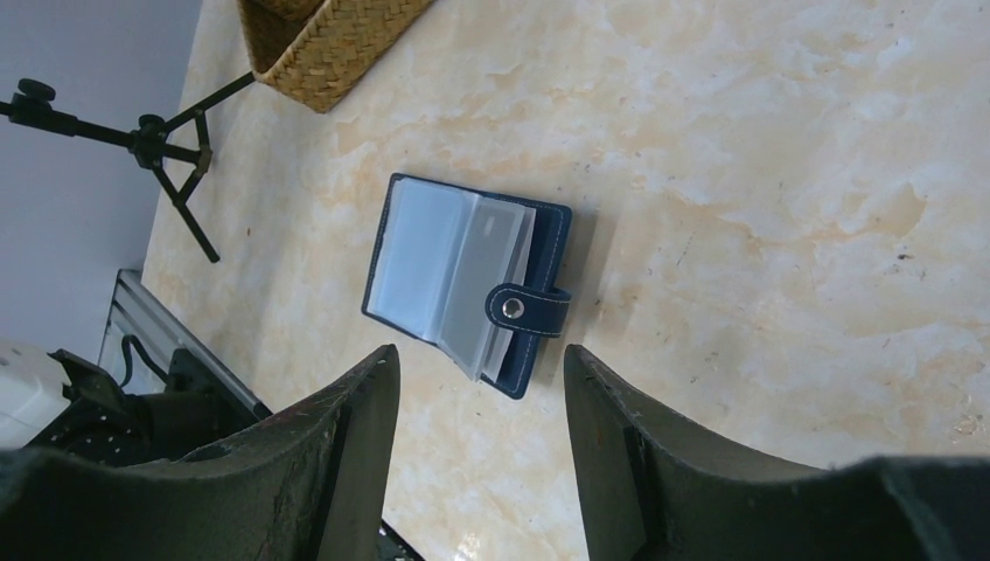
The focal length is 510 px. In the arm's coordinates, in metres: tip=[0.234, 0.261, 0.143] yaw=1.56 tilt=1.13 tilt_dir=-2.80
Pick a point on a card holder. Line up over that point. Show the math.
Card holder: pixel (524, 306)
Where the gripper would land: (637, 355)
Error right in the picture ≈ -0.034 m
Error up in the picture ≈ 0.023 m
Picture right, in the arm's axes = (cos(yaw), sin(yaw)) = (cos(1.56), sin(1.56)) = (0.011, 1.000)
Picture up, in the arm's axes = (-sin(yaw), cos(yaw)) = (-1.000, 0.011)
Move = error right · picture right + error up · picture up = -0.034 · (0.011, 1.000) + 0.023 · (-1.000, 0.011) = (-0.023, -0.034) m
New position = tip + move = (0.234, 0.261) + (-0.023, -0.034) = (0.211, 0.227) m
Length of the move = √((-0.023)² + (-0.034)²) = 0.041 m
Lined up before moving (within 0.02 m)? 0.041 ≥ 0.02, so no
